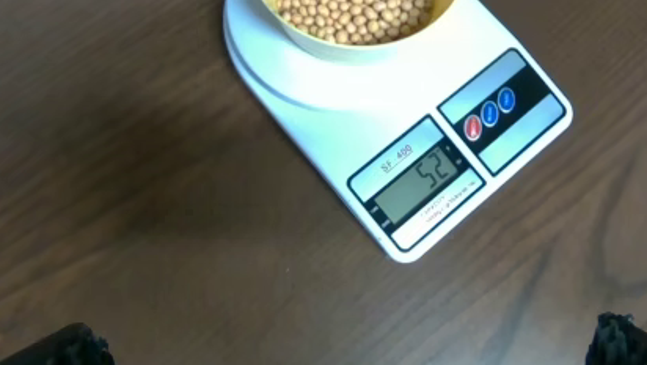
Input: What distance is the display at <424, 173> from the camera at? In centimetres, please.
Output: It's 30.3 centimetres away.
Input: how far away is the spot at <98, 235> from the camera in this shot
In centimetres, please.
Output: That's 31.5 centimetres.
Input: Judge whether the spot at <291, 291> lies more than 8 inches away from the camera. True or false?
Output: true
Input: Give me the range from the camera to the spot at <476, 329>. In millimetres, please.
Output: Roughly 298 millimetres.
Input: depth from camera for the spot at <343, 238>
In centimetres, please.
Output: Its depth is about 31.2 centimetres.
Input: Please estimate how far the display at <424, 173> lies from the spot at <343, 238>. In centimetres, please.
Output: 6.3 centimetres
